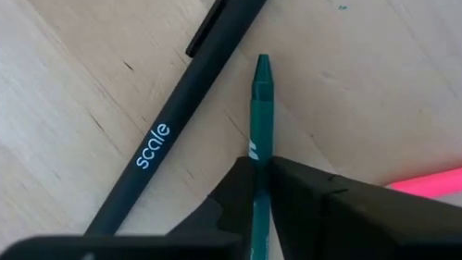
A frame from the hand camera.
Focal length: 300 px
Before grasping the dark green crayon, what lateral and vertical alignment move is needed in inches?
I'd say 0.1 in to the left and 1.2 in up.

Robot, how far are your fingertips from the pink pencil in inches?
Close to 2.7 in.

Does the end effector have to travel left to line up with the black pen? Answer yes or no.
yes

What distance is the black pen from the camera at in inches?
It's roughly 4.0 in from the lens.

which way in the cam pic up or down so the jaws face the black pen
Move the hand up.

